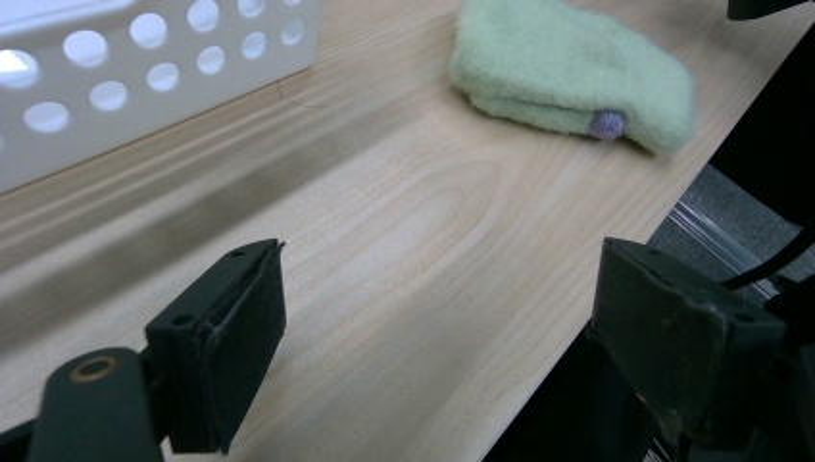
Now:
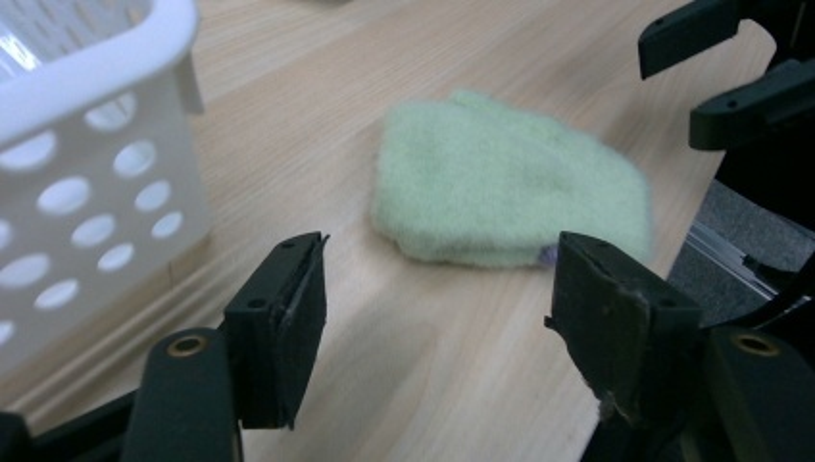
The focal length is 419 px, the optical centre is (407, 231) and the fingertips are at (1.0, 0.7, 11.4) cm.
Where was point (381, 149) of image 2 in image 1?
[462, 12]
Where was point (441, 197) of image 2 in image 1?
[513, 54]
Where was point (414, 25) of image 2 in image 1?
out of view
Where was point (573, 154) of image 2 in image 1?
[628, 45]
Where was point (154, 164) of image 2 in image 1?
out of view
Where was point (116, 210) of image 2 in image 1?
out of view
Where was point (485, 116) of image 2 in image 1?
[551, 6]
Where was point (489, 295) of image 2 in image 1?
[544, 152]
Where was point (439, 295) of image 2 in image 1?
[501, 144]
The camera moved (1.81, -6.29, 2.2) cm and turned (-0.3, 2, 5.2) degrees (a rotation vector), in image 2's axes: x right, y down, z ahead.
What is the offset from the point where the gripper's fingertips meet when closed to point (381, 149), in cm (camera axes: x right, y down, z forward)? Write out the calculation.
Match in image 1: (462, 12)
Lens distortion: small
With the camera's turn undone = (462, 12) rotated by (0.3, -2, -5.2) degrees = (427, 6)
Disparity in y = 6 − 149 = -143 px
Pixels from centre = 6 − 231 = -225 px
Depth = (focal length × move down − pixels from centre × move ahead) ÷ disparity = (419 × (-6.29) − (-225) × 2.2) ÷ (-143) = (-2635.51 − (-495)) ÷ (-143) = -2140.51 ÷ (-143) = 15.0 cm
Right of the camera = (x − centre x) × depth ÷ focal length = (381 − 407) × 15.0 ÷ 419 = -0.9 cm
Down from the camera = (y − centre y) × depth ÷ focal length = (149 − 231) × 15.0 ÷ 419 = -2.9 cm
Offset = (right, down, depth) − fingertips = (-0.9, -2.9, 15.0) − (1.0, 0.7, 11.4) = (-1.9, -3.6, 3.6) cm
Between the fingers? no
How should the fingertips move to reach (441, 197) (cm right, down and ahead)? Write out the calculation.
Match in image 1: (513, 54)
Lens distortion: small
With the camera's turn undone = (513, 54) rotated by (0.3, -2, -5.2) degrees = (481, 45)
Disparity in y = 45 − 197 = -152 px
Pixels from centre = 45 − 231 = -186 px
Depth = (focal length × move down − pixels from centre × move ahead) ÷ disparity = (419 × (-6.29) − (-186) × 2.2) ÷ (-152) = (-2635.51 − (-409.2)) ÷ (-152) = -2226.31 ÷ (-152) = 14.6 cm
Right of the camera = (x − centre x) × depth ÷ focal length = (441 − 407) × 14.6 ÷ 419 = 1.2 cm
Down from the camera = (y − centre y) × depth ÷ focal length = (197 − 231) × 14.6 ÷ 419 = -1.2 cm
Offset = (right, down, depth) − fingertips = (1.2, -1.2, 14.6) − (1.0, 0.7, 11.4) = (0.2, -1.9, 3.2) cm
Between the fingers? no
